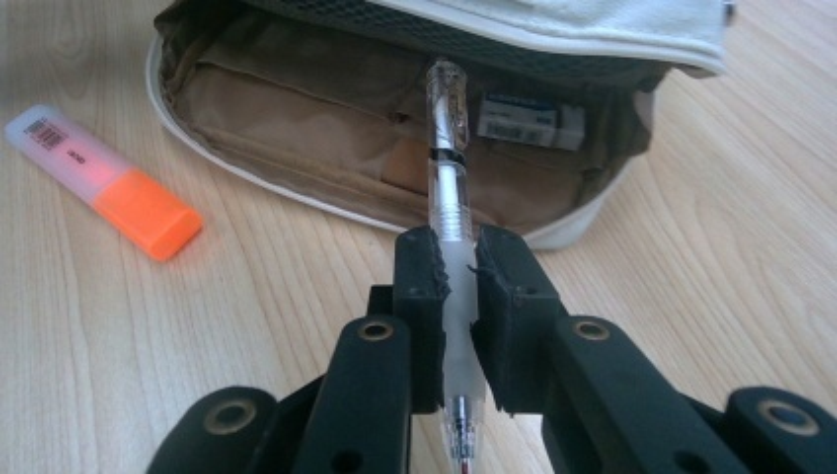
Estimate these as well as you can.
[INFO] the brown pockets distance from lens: 8 inches
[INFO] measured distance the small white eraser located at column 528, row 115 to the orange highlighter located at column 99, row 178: 7 inches
